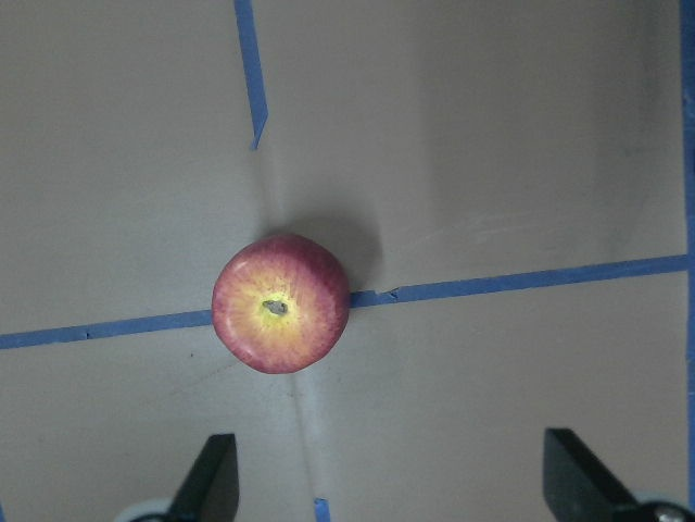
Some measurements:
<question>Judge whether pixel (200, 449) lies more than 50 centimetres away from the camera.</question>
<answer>no</answer>
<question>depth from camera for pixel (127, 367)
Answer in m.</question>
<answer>0.335 metres</answer>
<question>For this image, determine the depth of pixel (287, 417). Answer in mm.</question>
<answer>334 millimetres</answer>
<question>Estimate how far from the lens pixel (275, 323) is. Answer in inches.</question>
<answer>10.1 inches</answer>
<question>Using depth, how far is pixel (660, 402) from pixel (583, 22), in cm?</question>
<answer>23.2 centimetres</answer>
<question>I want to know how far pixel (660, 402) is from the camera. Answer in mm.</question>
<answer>314 millimetres</answer>
